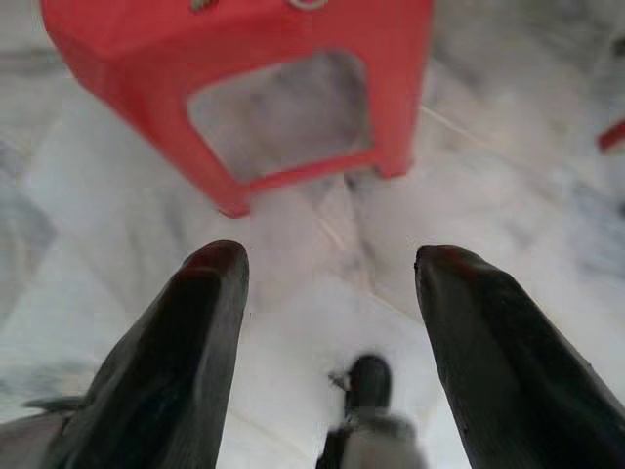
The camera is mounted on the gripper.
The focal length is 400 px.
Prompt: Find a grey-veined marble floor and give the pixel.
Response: (487,194)

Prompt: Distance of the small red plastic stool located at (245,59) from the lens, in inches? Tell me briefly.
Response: Somewhere near 12in.

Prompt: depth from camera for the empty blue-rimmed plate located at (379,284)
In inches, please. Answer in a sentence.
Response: I can't find the empty blue-rimmed plate in this picture.

